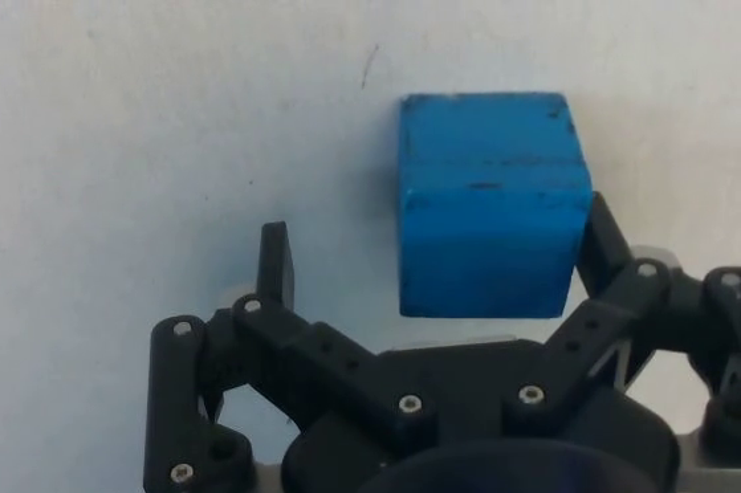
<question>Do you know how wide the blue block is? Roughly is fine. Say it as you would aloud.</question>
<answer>five centimetres</answer>
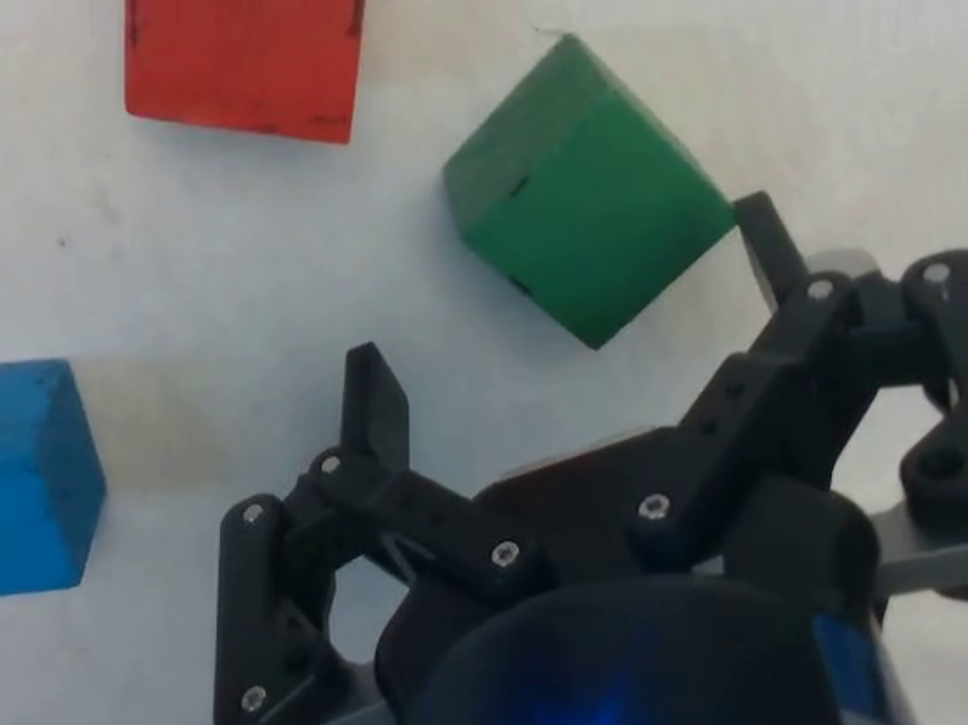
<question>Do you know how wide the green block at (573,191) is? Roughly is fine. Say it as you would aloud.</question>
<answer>seven centimetres</answer>
